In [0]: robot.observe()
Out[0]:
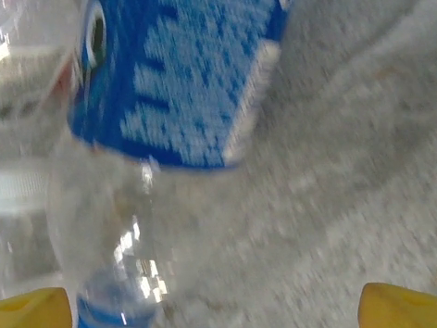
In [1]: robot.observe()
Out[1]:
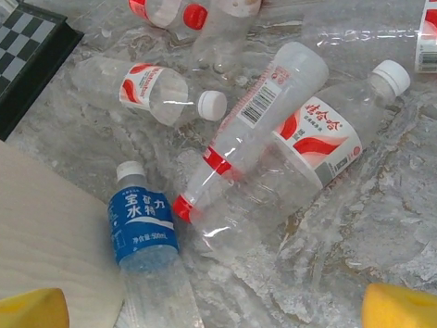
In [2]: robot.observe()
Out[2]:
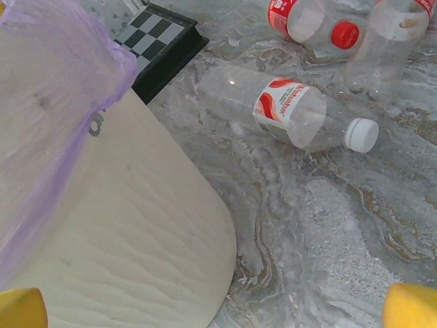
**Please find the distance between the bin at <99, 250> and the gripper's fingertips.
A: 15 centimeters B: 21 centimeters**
A

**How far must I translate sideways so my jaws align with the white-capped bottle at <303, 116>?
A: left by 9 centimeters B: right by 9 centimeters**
B

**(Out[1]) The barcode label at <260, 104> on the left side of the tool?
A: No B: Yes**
A

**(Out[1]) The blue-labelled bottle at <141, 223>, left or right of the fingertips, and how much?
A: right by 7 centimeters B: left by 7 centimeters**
B

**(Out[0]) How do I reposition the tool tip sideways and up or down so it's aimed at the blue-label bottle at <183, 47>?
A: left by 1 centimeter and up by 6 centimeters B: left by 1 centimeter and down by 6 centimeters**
A

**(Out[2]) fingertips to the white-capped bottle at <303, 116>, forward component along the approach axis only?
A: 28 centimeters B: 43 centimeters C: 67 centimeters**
A

